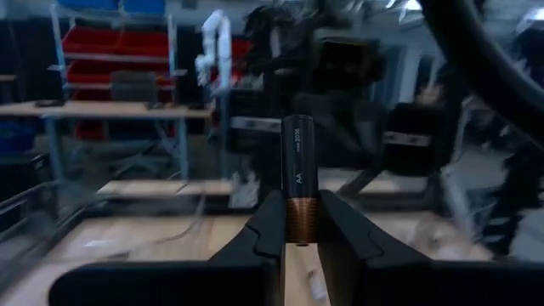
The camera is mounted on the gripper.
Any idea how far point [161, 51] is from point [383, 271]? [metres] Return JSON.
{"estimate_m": 3.618}
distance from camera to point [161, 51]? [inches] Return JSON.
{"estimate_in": 125.4}
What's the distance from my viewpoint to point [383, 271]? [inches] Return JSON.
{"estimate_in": 2.0}
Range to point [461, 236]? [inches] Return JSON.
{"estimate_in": 20.0}
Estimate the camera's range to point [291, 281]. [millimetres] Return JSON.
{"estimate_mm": 385}
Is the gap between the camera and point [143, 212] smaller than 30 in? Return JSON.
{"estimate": true}
